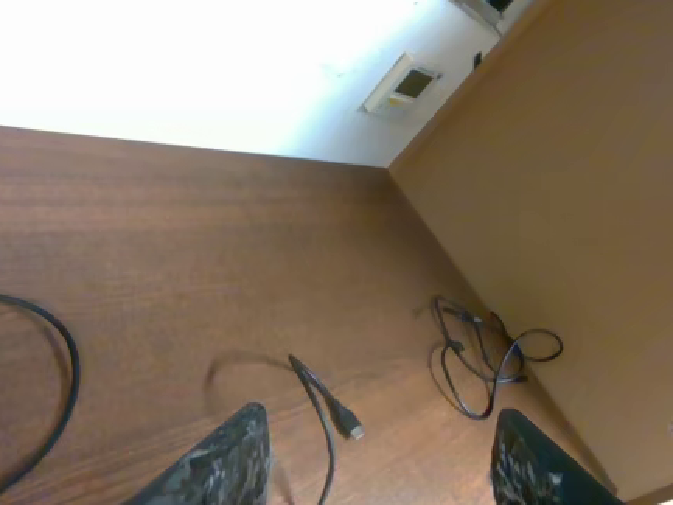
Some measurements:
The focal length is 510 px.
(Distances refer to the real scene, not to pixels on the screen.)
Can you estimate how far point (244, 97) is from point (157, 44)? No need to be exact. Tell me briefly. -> Just about 16 centimeters.
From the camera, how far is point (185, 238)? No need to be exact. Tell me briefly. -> Close to 64 centimeters.
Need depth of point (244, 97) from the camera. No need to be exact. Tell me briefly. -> Roughly 74 centimeters from the viewpoint.
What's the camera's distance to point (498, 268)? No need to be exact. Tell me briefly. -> Approximately 100 centimeters.
